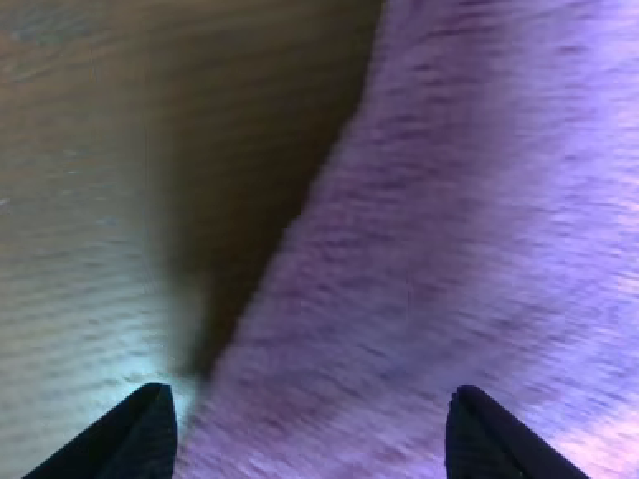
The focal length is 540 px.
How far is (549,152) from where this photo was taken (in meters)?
0.130

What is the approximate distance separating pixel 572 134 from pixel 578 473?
0.089m

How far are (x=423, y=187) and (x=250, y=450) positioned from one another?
0.078m

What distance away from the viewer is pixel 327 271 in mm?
130

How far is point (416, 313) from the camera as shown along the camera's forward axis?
5.26 inches

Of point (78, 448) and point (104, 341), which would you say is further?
point (104, 341)

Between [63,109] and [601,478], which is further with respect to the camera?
[601,478]

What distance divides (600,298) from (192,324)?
10.2 cm

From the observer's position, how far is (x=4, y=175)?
12.1 centimetres

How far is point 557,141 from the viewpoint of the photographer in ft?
0.426

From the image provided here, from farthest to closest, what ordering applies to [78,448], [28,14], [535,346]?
[535,346] → [28,14] → [78,448]

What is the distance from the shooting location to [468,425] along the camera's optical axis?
8.5cm

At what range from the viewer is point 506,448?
0.071 m

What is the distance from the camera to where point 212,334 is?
131mm

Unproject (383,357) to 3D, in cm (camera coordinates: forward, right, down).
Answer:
(13.5, 1.6, 2.9)

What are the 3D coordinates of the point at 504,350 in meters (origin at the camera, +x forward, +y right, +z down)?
(0.137, 0.046, 0.028)

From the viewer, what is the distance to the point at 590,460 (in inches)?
5.62

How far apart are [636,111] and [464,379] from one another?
0.255 ft

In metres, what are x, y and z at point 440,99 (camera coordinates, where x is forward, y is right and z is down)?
(0.126, 0.028, -0.033)

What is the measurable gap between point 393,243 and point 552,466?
70 mm

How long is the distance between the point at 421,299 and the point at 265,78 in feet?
0.214

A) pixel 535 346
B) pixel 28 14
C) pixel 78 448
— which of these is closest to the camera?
pixel 78 448
